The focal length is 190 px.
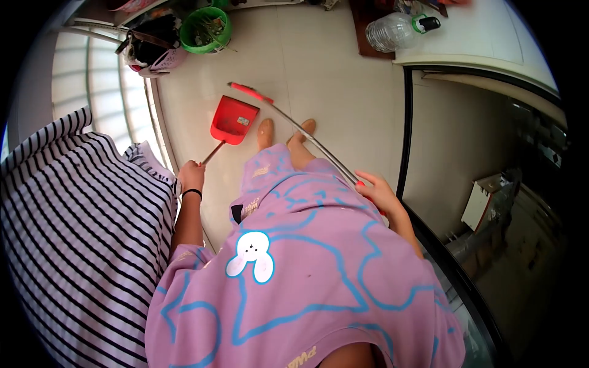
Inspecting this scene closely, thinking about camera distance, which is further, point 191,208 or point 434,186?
point 434,186

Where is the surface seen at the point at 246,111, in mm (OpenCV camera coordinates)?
(-239, -463, 1030)

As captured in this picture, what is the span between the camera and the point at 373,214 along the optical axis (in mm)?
278

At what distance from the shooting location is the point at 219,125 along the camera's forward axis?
1.091m

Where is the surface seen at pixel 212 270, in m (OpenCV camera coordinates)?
(-0.076, 0.082, 0.169)

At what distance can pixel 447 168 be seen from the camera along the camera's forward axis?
4.310 ft

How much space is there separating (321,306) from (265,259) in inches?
3.08

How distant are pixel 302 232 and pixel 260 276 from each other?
0.240ft

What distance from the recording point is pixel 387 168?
1.342 m

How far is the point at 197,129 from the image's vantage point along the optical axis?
1298 mm

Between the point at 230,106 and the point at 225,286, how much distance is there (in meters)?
1.078

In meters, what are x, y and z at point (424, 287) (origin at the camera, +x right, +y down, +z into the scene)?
(0.168, 0.119, 0.160)

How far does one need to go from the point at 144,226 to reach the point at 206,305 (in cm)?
18.2

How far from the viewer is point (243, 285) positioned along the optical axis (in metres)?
0.175

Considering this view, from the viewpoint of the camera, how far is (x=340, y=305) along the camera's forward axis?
0.483ft

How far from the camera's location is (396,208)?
0.380 metres

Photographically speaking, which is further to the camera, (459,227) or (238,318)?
(459,227)

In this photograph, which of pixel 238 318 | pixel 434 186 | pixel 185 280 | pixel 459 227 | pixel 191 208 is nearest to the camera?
pixel 238 318

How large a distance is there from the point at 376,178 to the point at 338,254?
31.9cm

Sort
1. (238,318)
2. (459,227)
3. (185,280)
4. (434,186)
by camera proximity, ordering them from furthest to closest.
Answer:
(459,227)
(434,186)
(185,280)
(238,318)

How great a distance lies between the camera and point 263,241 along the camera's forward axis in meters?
0.210

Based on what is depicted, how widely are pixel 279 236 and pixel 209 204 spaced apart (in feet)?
5.032
